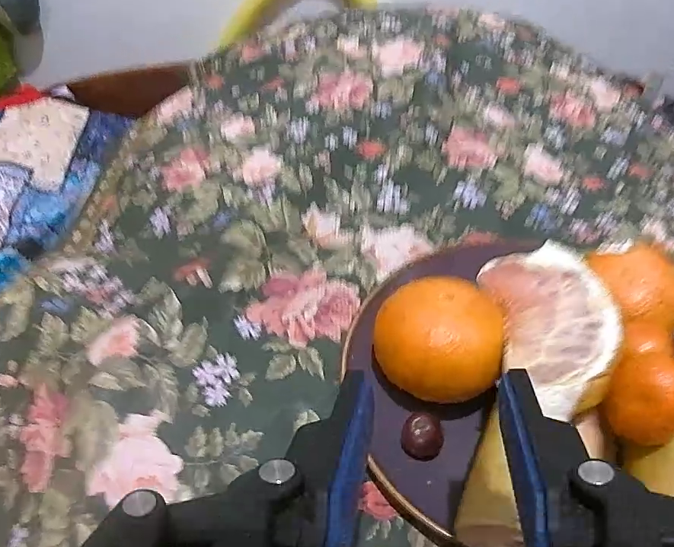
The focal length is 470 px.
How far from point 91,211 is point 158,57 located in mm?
1099

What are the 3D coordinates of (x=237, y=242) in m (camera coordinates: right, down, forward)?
(-0.058, -0.018, 0.268)

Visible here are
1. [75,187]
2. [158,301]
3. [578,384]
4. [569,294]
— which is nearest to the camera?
[578,384]

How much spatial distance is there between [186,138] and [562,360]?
40.3cm

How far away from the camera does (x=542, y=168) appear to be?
1.226 feet

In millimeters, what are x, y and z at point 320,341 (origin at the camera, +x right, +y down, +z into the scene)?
(-9, 35, 238)

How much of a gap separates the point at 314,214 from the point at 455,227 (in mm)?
99

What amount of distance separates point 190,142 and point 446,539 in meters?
0.400

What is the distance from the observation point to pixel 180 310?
231mm

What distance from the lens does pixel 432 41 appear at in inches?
18.12

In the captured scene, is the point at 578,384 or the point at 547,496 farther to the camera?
the point at 578,384

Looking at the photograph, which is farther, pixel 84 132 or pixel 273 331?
pixel 84 132

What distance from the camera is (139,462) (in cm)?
17.7

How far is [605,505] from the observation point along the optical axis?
0.198 feet

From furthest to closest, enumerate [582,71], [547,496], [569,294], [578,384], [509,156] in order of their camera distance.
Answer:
[582,71] → [509,156] → [569,294] → [578,384] → [547,496]

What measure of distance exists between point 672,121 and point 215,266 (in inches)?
60.22

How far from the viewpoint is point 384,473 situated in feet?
0.575

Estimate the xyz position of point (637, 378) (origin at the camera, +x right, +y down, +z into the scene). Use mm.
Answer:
(108, 40, 143)

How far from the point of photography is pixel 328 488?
7.9 cm

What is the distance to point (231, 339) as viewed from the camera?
23.4cm

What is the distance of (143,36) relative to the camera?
4.006 feet

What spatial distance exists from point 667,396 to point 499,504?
7.4 centimetres
